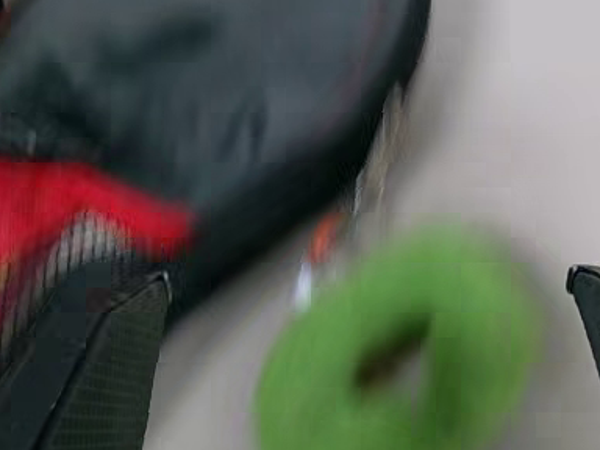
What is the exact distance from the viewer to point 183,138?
0.639 ft

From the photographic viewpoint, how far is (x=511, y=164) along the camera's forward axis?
17.9cm

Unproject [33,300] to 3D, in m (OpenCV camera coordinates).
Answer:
(-0.080, 0.023, 0.185)

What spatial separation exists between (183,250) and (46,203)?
2.05 inches

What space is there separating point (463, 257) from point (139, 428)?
0.094 m

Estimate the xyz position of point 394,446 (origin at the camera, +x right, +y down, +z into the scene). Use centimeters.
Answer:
(2.2, 5.2, 14.3)

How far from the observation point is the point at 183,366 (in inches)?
6.98

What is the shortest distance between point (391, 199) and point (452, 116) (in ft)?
0.110

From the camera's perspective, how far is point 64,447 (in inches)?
2.49

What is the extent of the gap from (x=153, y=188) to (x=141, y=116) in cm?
2.9

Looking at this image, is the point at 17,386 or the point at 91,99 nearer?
the point at 17,386

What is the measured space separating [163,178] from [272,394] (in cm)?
7.6

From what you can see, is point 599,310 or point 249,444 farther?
point 249,444

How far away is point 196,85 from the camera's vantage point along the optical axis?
0.204 meters

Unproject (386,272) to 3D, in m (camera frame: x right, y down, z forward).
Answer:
(0.022, 0.012, 0.159)

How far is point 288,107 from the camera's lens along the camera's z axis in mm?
188

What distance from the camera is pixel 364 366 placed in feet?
0.505

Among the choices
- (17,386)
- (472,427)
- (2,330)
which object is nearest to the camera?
(17,386)

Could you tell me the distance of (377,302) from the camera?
0.156 metres

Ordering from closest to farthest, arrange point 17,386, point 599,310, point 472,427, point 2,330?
point 17,386 < point 599,310 < point 472,427 < point 2,330

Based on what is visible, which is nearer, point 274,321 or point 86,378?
point 86,378

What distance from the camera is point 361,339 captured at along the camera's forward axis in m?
0.154

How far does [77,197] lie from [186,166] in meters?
0.036
